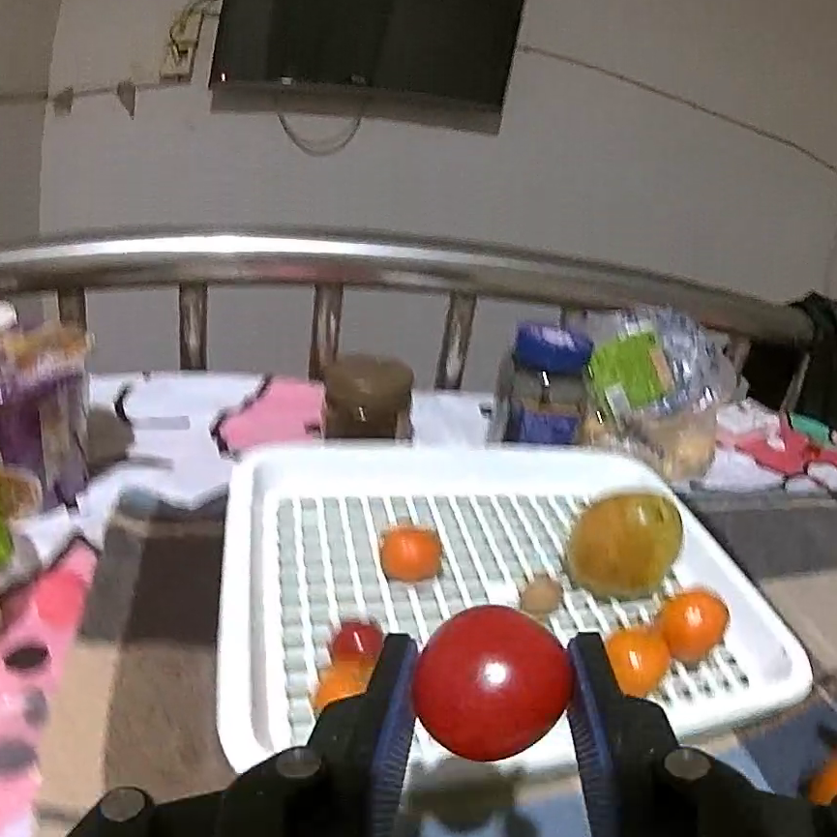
Input: how wide the red round fruit at pixel x=490, y=679 is?
Output: 2.9 cm
Input: Say how far the red tomato at pixel x=355, y=641 is from the brown-lidded jar at pixel x=366, y=387.
Output: 22.9 cm
